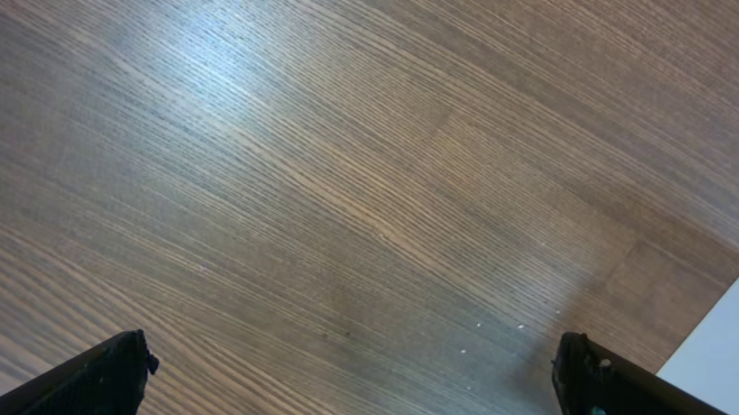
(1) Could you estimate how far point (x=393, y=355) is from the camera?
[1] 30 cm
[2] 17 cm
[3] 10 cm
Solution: 1
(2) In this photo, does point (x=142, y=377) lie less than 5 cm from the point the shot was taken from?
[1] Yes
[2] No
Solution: 2
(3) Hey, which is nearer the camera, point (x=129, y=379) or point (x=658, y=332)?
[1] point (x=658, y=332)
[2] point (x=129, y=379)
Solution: 2
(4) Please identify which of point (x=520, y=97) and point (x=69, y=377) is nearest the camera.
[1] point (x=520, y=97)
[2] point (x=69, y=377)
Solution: 2
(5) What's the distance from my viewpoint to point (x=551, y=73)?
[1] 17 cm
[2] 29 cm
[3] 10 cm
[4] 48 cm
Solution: 2
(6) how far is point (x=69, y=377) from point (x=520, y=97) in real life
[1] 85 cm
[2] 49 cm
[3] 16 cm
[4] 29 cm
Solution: 4
